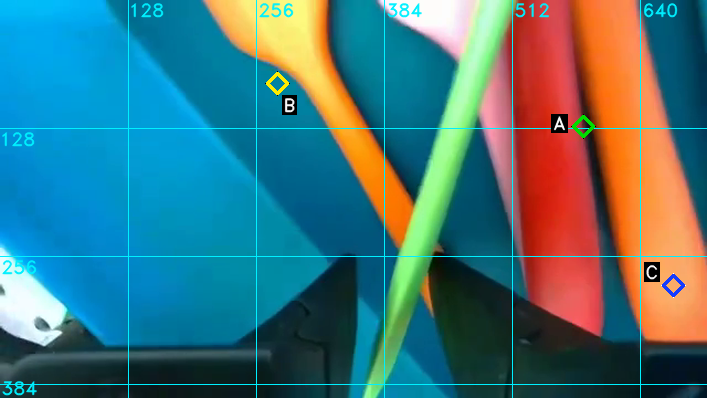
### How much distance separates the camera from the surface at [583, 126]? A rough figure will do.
From the viewpoint of this photo, the surface at [583, 126] is 9 centimetres away.

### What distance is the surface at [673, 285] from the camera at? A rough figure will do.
The surface at [673, 285] appears at a camera distance of 9 centimetres.

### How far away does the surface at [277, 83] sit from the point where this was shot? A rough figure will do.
The camera sees the surface at [277, 83] at a depth of 12 centimetres.

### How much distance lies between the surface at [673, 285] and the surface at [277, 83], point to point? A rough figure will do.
The actual distance between the surface at [673, 285] and the surface at [277, 83] is close to 13 centimetres.

